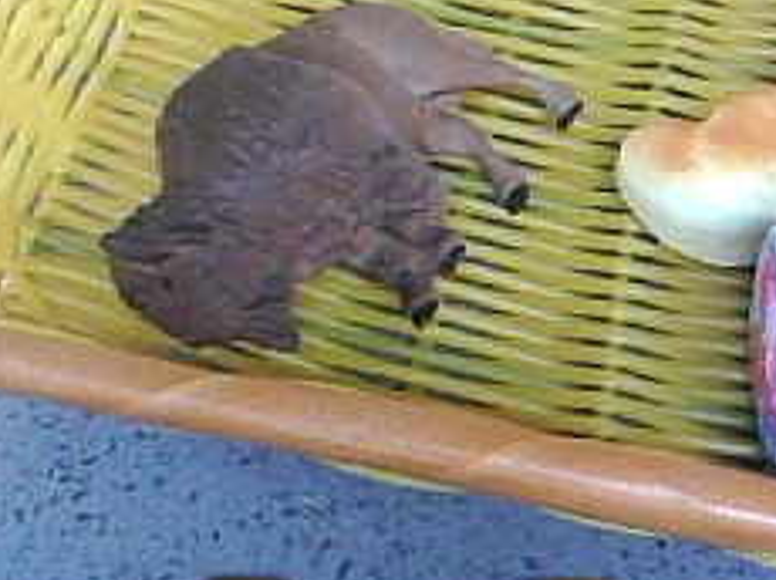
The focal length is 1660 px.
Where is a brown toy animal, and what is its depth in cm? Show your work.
Position in the image: (295, 146)
Edge pixels: (167, 102), (457, 259)
Span in the image = √((457 − 167)² + (259 − 102)²) = 330 px
Real span ≈ 6.0 cm
Depth = focal length × real span / span in the image = 1660 × 6.0 / 330 = 30.2 cm
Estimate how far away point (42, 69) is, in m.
0.311
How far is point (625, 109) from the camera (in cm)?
33.2
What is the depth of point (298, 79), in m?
0.297
